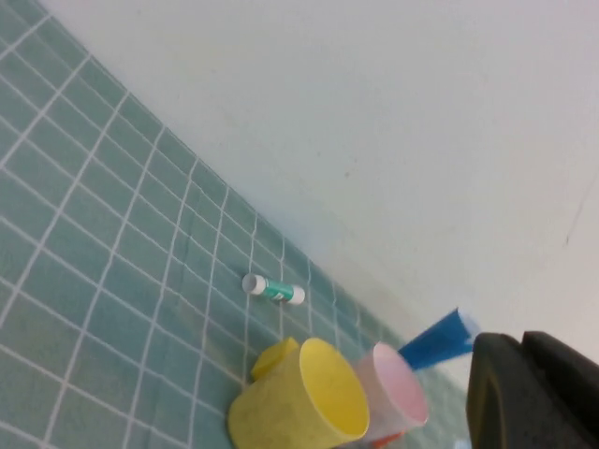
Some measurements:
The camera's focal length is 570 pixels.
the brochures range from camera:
Can't see any brochures.
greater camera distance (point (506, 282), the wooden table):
No wooden table visible.
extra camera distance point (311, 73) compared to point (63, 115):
4.1 inches.
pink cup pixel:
(399, 388)
